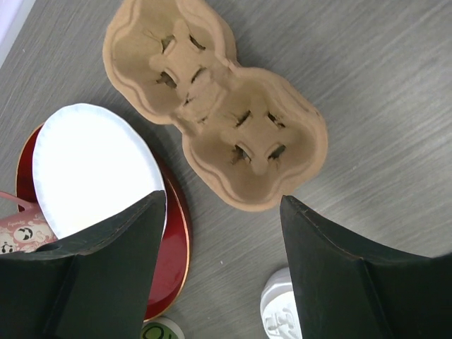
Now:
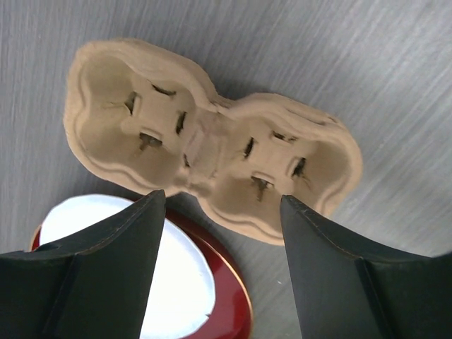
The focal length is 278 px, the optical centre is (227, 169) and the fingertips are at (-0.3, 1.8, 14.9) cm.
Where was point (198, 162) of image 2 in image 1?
[195, 99]
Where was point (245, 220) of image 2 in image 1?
[212, 171]
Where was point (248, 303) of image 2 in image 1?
[185, 272]
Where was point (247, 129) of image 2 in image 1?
[248, 102]
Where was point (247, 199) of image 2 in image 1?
[223, 158]
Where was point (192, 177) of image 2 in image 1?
[185, 111]
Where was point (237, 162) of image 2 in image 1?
[229, 125]
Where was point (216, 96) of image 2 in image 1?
[234, 59]
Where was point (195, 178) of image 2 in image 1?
[188, 114]
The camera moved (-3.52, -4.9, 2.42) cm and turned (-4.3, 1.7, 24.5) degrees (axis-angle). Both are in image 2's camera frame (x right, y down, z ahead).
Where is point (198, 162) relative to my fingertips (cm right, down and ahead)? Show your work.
Same point in image 1: (195, 99)
Lens distortion: small
Corrected for the turn = (195, 99) rotated by (4.3, -1.7, -24.5) degrees = (155, 99)
Shift in y = 99 - 162 = -63 px
Pixels from centre = 99 - 169 = -70 px
Depth = (focal length * move down - pixels from centre * move ahead) / shift = (278 * (-4.9) - (-70) * 2.42) / (-63) = (-1362.2 - (-169.4)) / (-63) = -1192.8 / (-63) = 18.9 cm
Right of the camera = (x - centre x) * depth / focal length = (198 - 227) * 18.9 / 278 = -2.0 cm
Down from the camera = (y - centre y) * depth / focal length = (162 - 169) * 18.9 / 278 = -0.5 cm
From the fingertips = (right, down, depth) - fingertips = (-2.0, -0.5, 18.9) - (-0.3, 1.8, 14.9) = (-1.7, -2.3, 4.0) cm
Would the fingertips close on that exact spot? no
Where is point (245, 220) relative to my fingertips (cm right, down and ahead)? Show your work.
Same point in image 1: (212, 171)
Lens distortion: small
Corrected for the turn = (212, 171) rotated by (4.3, -1.7, -24.5) degrees = (202, 159)
Shift in y = 159 - 220 = -61 px
Pixels from centre = 159 - 169 = -10 px
Depth = (focal length * move down - pixels from centre * move ahead) / shift = (278 * (-4.9) - (-10) * 2.42) / (-61) = (-1362.2 - (-24.2)) / (-61) = -1338 / (-61) = 21.9 cm
Right of the camera = (x - centre x) * depth / focal length = (245 - 227) * 21.9 / 278 = 1.4 cm
Down from the camera = (y - centre y) * depth / focal length = (220 - 169) * 21.9 / 278 = 4.0 cm
From the fingertips = (right, down, depth) - fingertips = (1.4, 4.0, 21.9) - (-0.3, 1.8, 14.9) = (1.7, 2.2, 7.0) cm
Would the fingertips close on that exact spot? no
